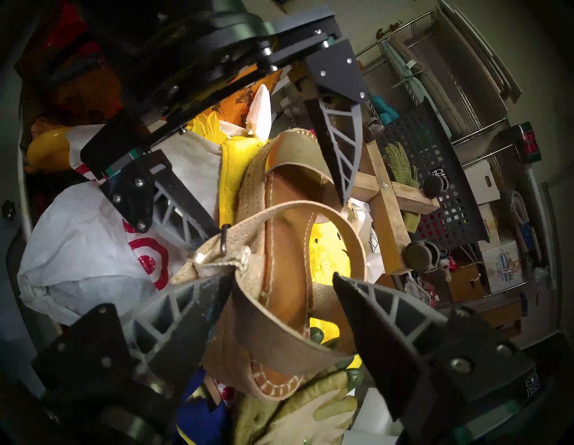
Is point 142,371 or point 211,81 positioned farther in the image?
point 211,81

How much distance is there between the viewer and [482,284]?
1609mm

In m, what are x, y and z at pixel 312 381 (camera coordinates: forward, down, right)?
(0.197, 0.162, 0.028)

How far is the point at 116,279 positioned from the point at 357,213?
36.5cm

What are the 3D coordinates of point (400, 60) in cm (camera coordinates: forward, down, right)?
(177.6, -145.9, 108.1)

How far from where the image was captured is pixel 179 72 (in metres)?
0.070

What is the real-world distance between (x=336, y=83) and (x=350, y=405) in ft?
1.034

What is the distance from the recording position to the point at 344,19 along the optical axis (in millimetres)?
2286

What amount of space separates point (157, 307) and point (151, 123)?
0.084 m

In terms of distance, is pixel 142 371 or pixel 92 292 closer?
pixel 142 371

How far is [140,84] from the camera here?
0.073 meters

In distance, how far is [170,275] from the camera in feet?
0.532

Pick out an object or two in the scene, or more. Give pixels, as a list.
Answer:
- small metal buckle [224, 240]
- heel strap [279, 329]

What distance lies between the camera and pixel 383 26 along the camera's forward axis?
2.069 metres

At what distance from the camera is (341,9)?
2277mm

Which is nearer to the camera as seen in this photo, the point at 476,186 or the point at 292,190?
the point at 292,190

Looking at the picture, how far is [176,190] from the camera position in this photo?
0.119 metres

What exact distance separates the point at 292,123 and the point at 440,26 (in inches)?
70.53
